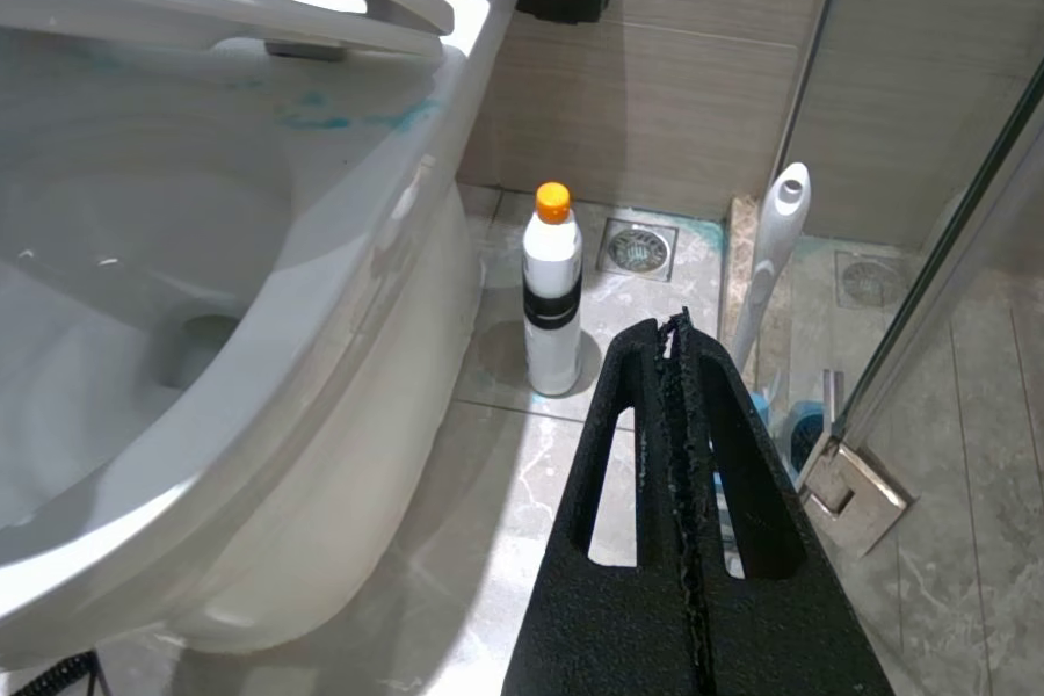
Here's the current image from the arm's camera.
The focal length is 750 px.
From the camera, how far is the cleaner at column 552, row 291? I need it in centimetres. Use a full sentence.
Measured from the camera, the cleaner at column 552, row 291 is 74.2 centimetres away.

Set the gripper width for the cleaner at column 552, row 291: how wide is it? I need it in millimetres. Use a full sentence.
The width of the cleaner at column 552, row 291 is 60 millimetres.

